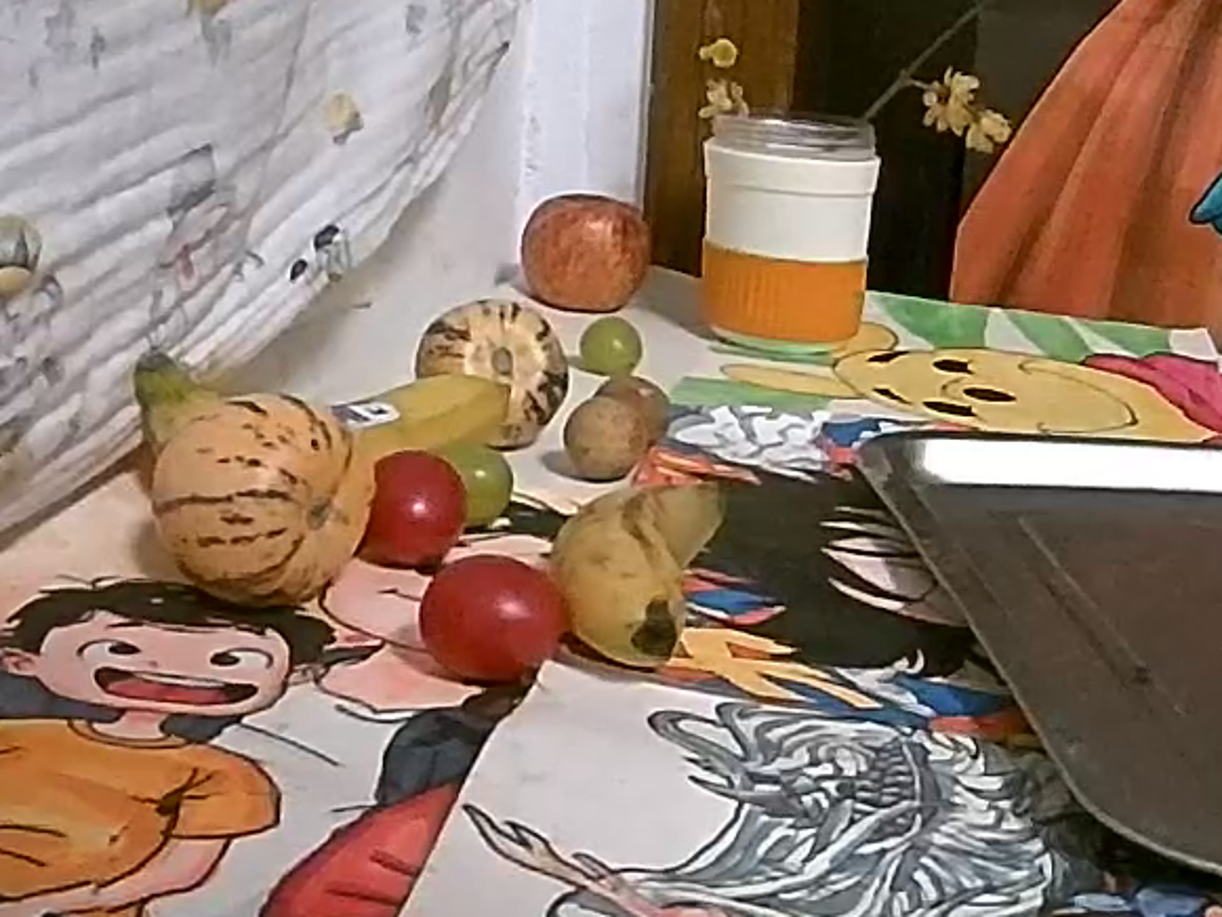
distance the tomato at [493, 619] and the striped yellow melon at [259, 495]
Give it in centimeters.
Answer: about 6.4 cm
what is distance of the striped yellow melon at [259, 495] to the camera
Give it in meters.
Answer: about 0.364 m
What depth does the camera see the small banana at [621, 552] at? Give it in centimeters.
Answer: about 35.2 cm
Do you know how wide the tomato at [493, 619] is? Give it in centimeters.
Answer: about 3.3 cm
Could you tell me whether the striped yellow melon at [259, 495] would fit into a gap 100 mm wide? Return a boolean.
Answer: true
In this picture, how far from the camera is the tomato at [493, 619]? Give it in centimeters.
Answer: about 34.9 cm
